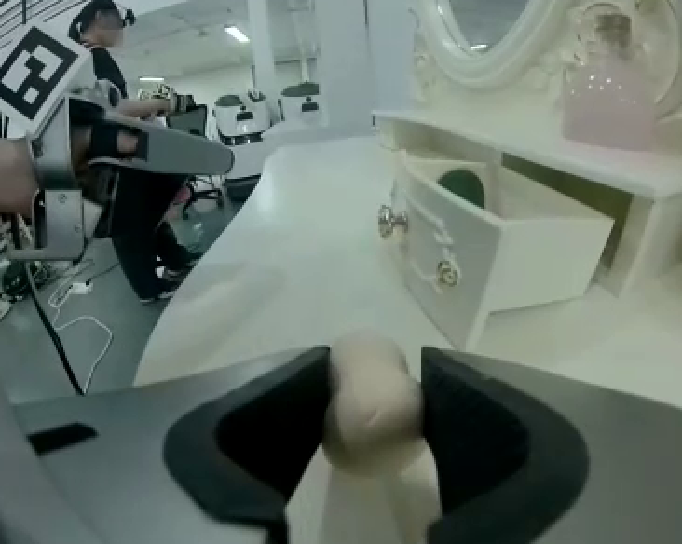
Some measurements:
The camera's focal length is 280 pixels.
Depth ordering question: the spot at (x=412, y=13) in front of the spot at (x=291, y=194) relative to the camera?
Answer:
Nope.
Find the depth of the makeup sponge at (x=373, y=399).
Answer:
9.3 centimeters.
